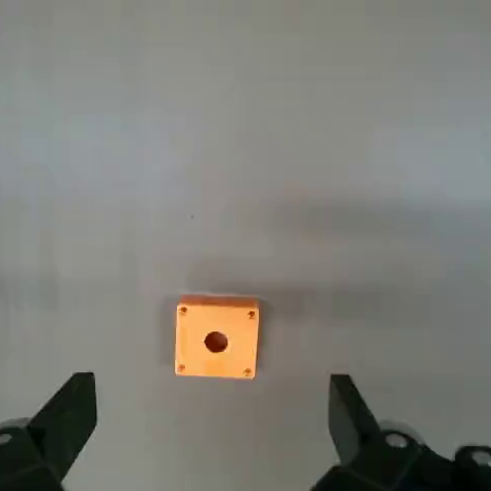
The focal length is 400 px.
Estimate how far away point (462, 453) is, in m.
0.09
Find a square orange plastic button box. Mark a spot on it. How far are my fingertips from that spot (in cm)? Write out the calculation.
Where the fingertips would meet: at (215, 380), depth ≈ 15.6 cm
Square orange plastic button box: at (217, 327), depth ≈ 37.2 cm
Ahead = object depth - fingertip depth = 37.2 - 15.6 = 21.6 cm
Right of the fingertips ≈ -0.9 cm
Down from the fingertips ≈ 2.1 cm
Total distance = √(ahead² + right² + down²) = √(21.6² + (-0.9)² + 2.1²) = 21.7 cm
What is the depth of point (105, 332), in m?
0.41
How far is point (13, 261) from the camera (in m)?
0.39
